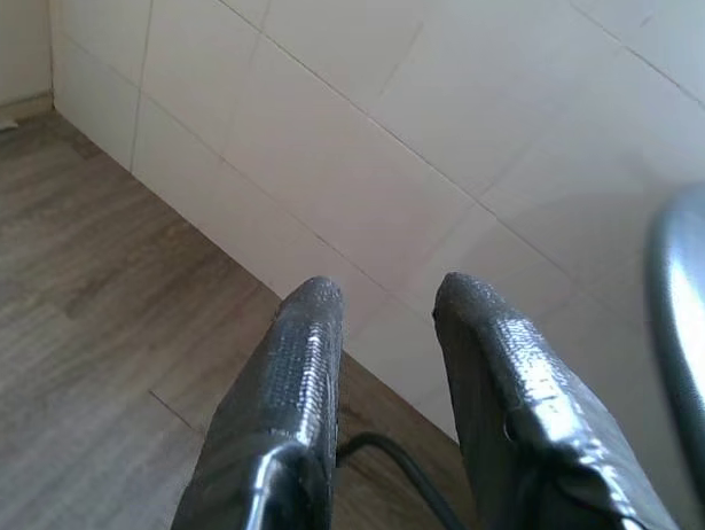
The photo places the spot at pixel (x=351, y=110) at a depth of 0.669 meters.
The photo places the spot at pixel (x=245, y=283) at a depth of 0.943 meters.
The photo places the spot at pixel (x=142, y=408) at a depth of 0.711 meters.
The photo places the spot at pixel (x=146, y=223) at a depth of 0.913 meters.
